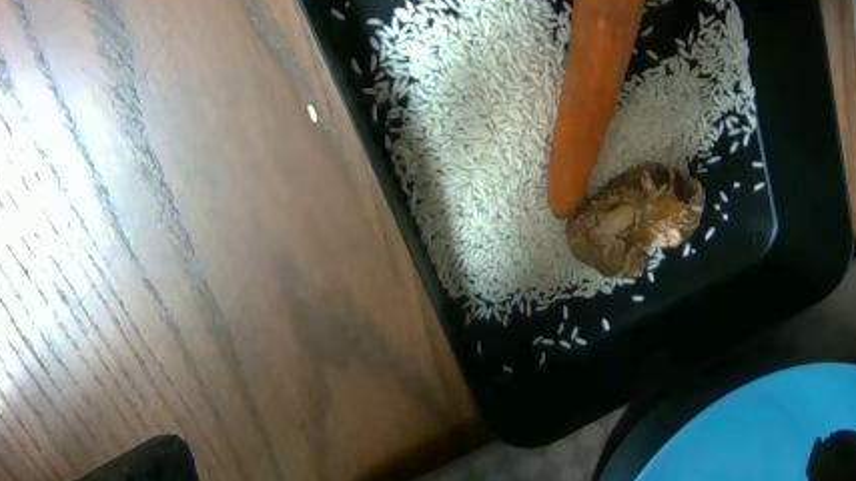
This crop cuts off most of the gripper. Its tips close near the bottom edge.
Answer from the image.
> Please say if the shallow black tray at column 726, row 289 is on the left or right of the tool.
To bring the tool in line with the shallow black tray at column 726, row 289, nudge it right.
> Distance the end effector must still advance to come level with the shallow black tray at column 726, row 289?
The axial distance from the jaws to the shallow black tray at column 726, row 289 is 0.212m.
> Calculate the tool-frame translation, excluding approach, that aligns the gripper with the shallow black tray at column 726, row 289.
To center the shallow black tray at column 726, row 289 on the tool axis, the gripper moves 0.111m to the right and 0.094m down.
